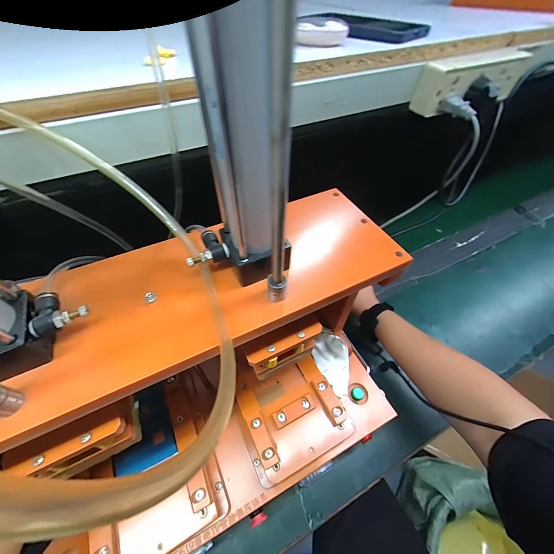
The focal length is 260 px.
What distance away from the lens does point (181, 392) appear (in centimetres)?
35.9

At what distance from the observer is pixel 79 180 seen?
921 millimetres

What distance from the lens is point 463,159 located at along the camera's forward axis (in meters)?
0.358

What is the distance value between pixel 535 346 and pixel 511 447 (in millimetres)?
428

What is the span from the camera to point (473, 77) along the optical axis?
319 millimetres

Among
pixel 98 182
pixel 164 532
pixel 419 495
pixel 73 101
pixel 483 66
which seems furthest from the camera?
pixel 98 182

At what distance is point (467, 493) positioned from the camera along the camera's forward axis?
630mm

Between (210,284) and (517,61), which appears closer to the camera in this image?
(210,284)

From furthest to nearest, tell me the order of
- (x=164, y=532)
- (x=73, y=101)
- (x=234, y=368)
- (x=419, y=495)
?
(x=419, y=495) → (x=164, y=532) → (x=73, y=101) → (x=234, y=368)

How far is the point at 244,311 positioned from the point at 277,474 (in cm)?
22.8

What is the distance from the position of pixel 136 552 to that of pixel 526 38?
0.789 metres

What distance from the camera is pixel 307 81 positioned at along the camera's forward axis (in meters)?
0.268

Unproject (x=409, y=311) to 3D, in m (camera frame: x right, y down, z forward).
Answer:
(0.318, 0.083, 0.628)

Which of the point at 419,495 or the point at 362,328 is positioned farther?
the point at 419,495

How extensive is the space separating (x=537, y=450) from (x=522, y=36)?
524 mm

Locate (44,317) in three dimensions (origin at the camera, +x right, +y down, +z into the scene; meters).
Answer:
(-0.149, 0.026, 0.168)

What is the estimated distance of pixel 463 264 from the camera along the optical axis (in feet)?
2.374

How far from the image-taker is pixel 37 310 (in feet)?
0.566

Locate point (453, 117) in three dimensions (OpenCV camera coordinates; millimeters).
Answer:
(223, -201, 329)

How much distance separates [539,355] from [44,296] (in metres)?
0.839

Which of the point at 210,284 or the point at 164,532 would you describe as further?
the point at 164,532

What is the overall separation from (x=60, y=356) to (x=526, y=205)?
1.237 metres

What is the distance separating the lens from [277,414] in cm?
33.1
